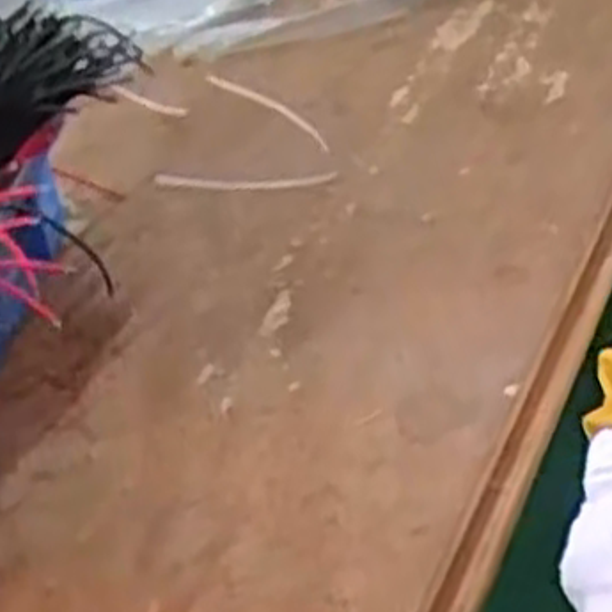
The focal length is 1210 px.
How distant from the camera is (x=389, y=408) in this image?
52.6 centimetres

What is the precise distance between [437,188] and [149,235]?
0.148m

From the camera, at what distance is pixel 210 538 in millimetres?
493

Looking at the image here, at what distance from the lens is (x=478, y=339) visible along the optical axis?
54.8 centimetres

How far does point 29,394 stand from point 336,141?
215 millimetres

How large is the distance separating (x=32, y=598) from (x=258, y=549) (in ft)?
0.283

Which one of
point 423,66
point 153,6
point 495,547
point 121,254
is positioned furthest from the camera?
point 153,6

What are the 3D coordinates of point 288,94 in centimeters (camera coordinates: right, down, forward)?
(-1.1, -12.4, 71.4)

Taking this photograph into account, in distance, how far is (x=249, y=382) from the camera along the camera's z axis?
0.546 m

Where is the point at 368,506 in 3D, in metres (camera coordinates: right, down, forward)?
(0.025, 0.080, 0.493)

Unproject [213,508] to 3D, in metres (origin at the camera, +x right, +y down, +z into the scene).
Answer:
(-0.036, 0.081, 0.504)

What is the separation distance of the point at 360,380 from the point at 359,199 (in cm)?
12.4

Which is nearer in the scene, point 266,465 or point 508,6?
point 266,465

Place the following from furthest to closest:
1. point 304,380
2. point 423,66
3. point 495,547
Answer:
point 423,66, point 304,380, point 495,547

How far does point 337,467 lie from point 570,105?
0.867 ft

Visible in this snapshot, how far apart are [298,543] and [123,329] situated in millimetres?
152

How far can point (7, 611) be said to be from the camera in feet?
1.591

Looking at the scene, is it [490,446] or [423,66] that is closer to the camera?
[490,446]

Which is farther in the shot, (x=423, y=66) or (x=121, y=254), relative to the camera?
(x=423, y=66)

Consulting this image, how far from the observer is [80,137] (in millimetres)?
688

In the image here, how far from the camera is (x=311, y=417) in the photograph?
1.732 feet

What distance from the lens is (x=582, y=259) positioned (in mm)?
577

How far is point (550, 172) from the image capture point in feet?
2.024
